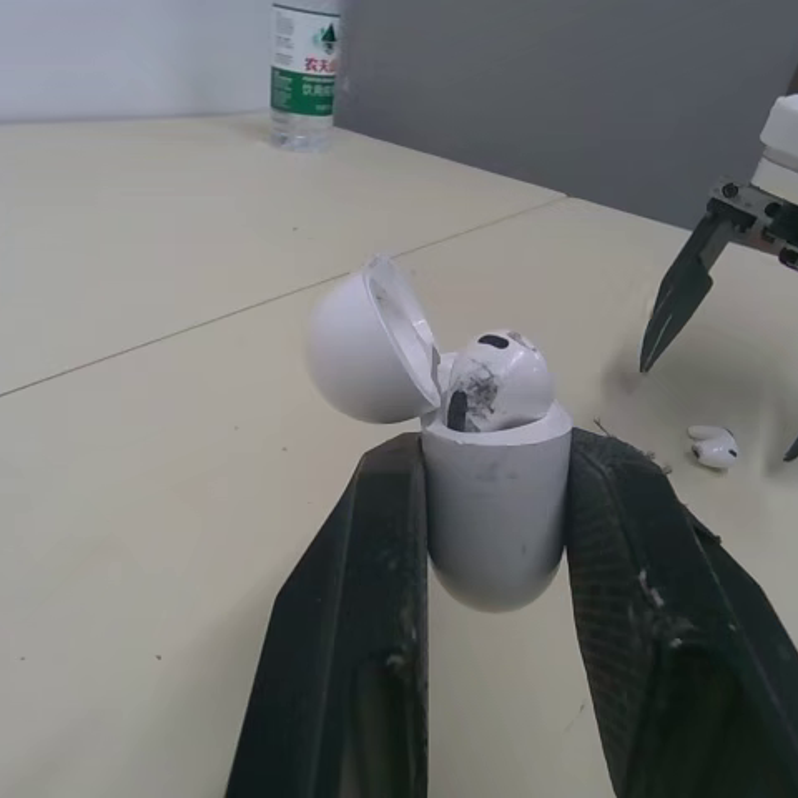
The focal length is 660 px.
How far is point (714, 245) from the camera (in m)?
0.268
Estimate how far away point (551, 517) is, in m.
0.084
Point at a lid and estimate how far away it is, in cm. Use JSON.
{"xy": [371, 353], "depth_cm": 8.2}
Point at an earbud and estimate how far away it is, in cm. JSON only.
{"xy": [715, 449], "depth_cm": 28.1}
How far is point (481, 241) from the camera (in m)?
0.502
